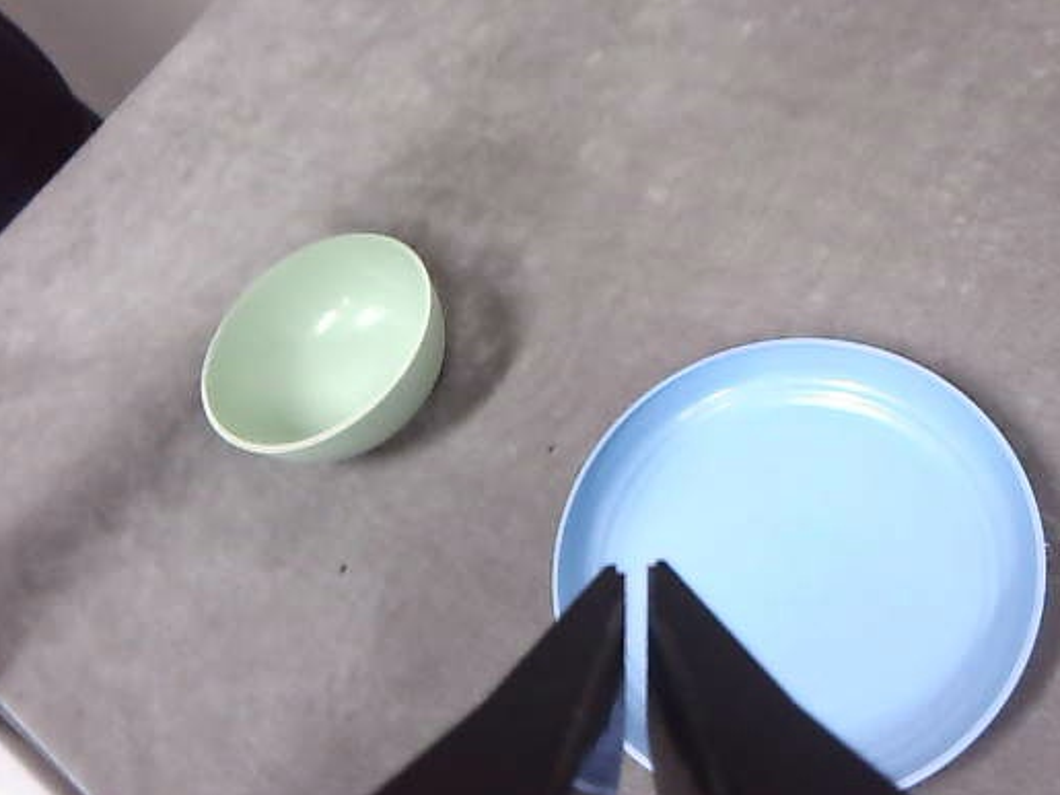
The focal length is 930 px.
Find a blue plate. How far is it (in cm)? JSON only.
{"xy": [803, 552], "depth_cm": 40.2}
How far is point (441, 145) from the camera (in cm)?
62.4
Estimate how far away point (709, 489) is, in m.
0.424
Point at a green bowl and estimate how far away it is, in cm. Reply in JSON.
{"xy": [326, 347], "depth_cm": 55.9}
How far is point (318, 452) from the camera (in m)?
0.460
